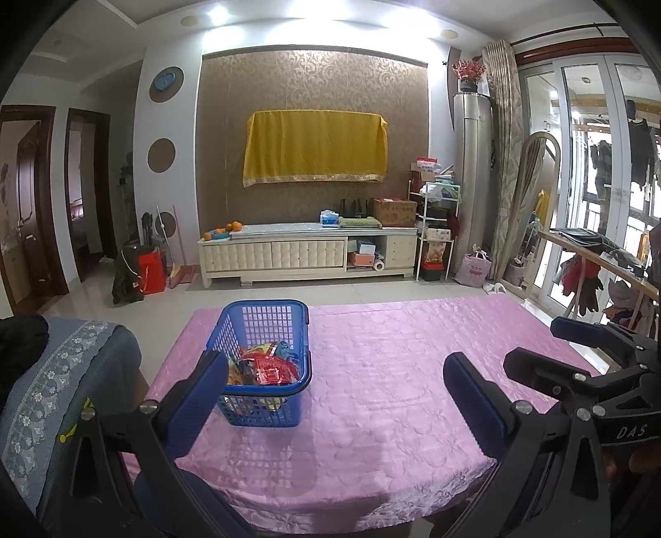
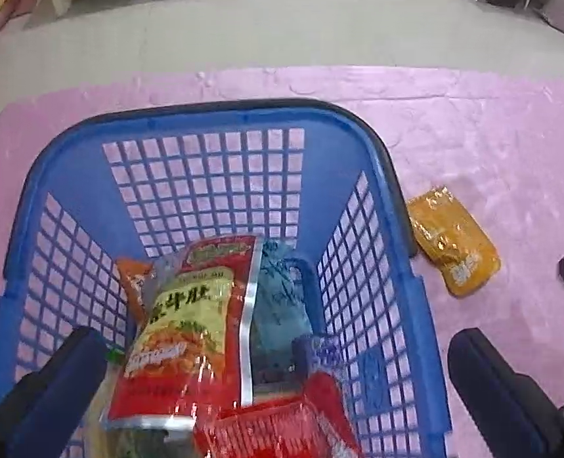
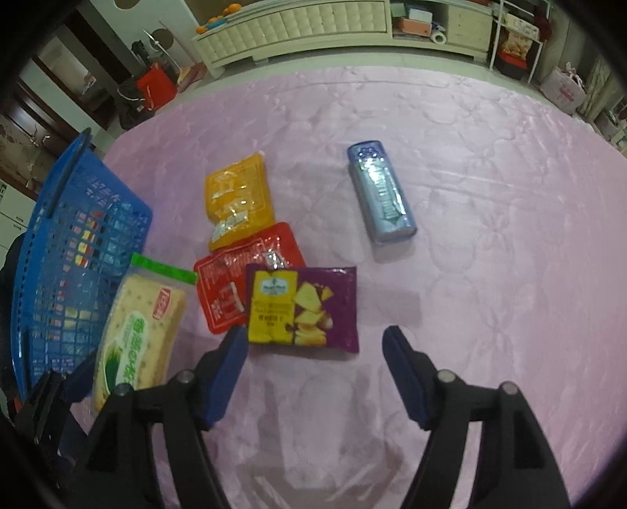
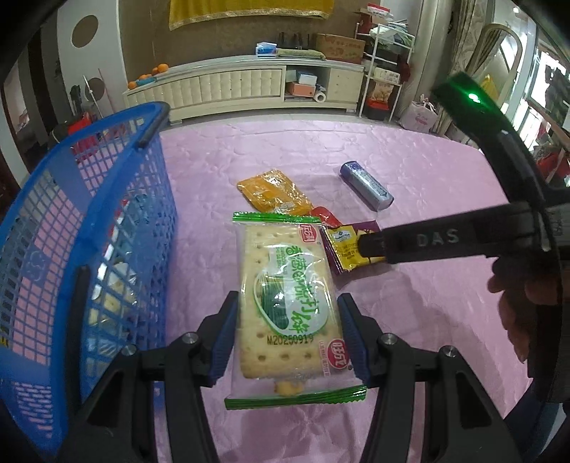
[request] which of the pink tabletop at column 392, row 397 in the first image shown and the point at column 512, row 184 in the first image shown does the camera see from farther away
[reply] The point at column 512, row 184 in the first image shown.
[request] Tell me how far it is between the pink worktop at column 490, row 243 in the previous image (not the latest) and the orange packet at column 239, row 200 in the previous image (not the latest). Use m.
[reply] Around 0.19 metres.
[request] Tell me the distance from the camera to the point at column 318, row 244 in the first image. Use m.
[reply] Around 1.83 metres.
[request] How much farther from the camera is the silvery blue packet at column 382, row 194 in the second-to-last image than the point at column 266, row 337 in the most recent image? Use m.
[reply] 0.05 metres.
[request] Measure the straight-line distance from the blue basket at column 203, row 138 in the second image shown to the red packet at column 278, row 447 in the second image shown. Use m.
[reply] Around 0.16 metres.
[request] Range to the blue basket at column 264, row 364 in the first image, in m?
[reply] Around 0.41 metres.
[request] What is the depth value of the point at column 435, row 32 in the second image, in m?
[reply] Around 1.20 metres.
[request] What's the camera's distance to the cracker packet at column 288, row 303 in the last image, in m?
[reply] Around 0.11 metres.
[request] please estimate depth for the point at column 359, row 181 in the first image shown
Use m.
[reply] Around 1.95 metres.
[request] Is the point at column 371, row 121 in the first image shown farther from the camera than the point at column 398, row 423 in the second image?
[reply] Yes.
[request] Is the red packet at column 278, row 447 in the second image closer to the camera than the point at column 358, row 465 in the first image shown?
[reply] Yes.
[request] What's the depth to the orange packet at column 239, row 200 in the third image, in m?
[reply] Around 0.18 metres.
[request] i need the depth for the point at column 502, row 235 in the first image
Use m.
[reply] Around 1.88 metres.
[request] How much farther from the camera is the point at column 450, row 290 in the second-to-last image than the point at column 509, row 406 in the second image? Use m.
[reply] 0.06 metres.
